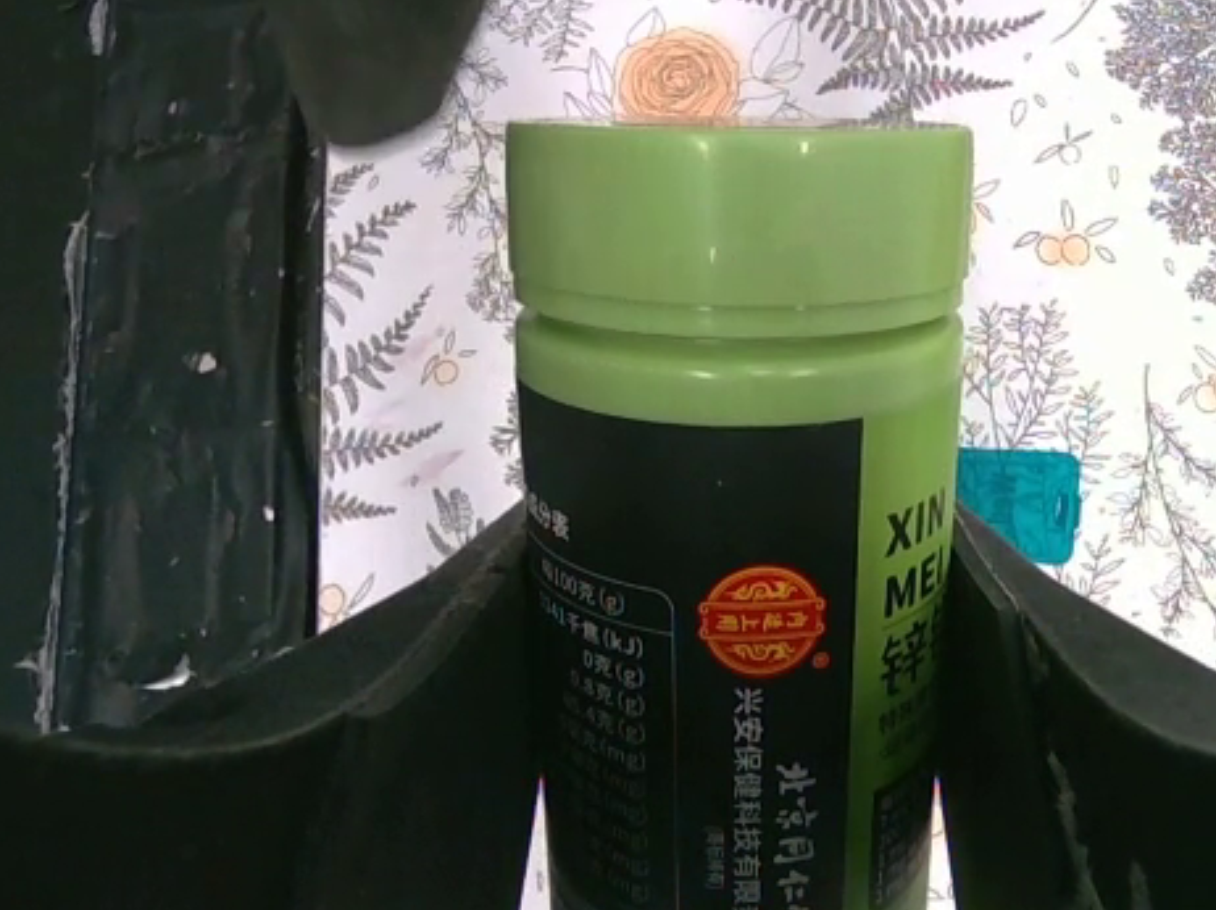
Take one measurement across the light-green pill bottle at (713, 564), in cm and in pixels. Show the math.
Physical span ≈ 4.5 cm
Endpoints: (527, 564), (948, 564)
Apparent span = 948 − 527 = 421 px
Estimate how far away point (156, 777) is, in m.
0.047
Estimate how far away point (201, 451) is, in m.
0.309
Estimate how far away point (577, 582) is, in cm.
10.4
